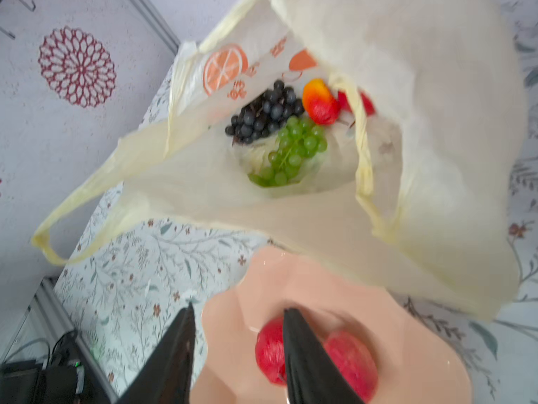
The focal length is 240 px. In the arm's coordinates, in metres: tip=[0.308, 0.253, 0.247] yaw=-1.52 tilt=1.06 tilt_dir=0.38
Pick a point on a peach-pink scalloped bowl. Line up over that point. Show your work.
Peach-pink scalloped bowl: pixel (421, 369)
Going straight down, the gripper lands at: (335, 328)
Gap right in the image: about 0.065 m
Gap up in the image: about -0.029 m
Image right, in the arm's axes = (cos(yaw), sin(yaw)) = (cos(-1.52), sin(-1.52)) = (0.051, -0.999)
Image up, in the arm's axes = (-sin(yaw), cos(yaw)) = (0.999, 0.051)
Move = gap right * image right + gap up * image up = 0.065 * (0.051, -0.999) + (-0.029) * (0.999, 0.051) = (-0.026, -0.066) m
Goal = tip + move = (0.308, 0.253) + (-0.026, -0.066) = (0.282, 0.187) m
Distance to move = sqrt((-0.026)^2 + (-0.066)^2) = 0.071 m
Already lined up (within 0.02 m)? 0.071 >= 0.02, so no
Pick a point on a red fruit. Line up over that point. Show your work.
Red fruit: pixel (271, 335)
Going straight down, the gripper lands at: (335, 328)
Gap right in the image: about -0.065 m
Gap up in the image: about -0.007 m
Image right, in the arm's axes = (cos(yaw), sin(yaw)) = (cos(-1.52), sin(-1.52)) = (0.051, -0.999)
Image up, in the arm's axes = (-sin(yaw), cos(yaw)) = (0.999, 0.051)
Move = gap right * image right + gap up * image up = -0.065 * (0.051, -0.999) + (-0.007) * (0.999, 0.051) = (-0.010, 0.065) m
Goal = tip + move = (0.308, 0.253) + (-0.010, 0.065) = (0.298, 0.318) m
Distance to move = sqrt((-0.010)^2 + 0.065^2) = 0.066 m
Already lined up (within 0.02 m)? 0.066 >= 0.02, so no
